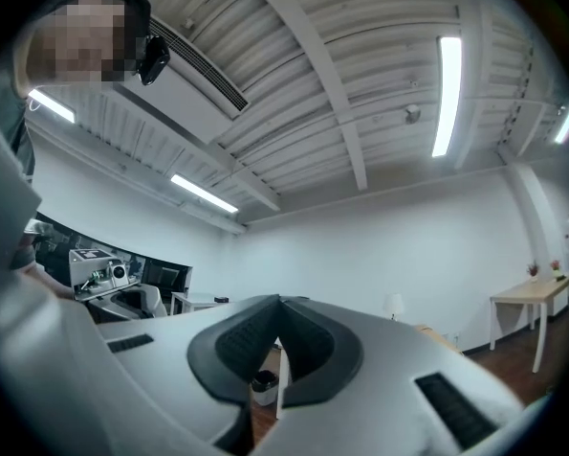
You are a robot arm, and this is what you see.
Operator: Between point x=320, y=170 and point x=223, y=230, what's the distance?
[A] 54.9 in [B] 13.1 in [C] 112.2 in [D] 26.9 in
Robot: C
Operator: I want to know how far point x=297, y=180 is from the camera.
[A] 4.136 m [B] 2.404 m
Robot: B
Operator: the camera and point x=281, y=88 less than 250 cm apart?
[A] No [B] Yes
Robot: B
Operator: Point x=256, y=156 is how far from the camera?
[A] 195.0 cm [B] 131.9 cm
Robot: A
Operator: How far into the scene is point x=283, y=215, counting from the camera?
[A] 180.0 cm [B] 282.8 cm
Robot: B
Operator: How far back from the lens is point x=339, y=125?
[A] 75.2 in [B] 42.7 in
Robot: B
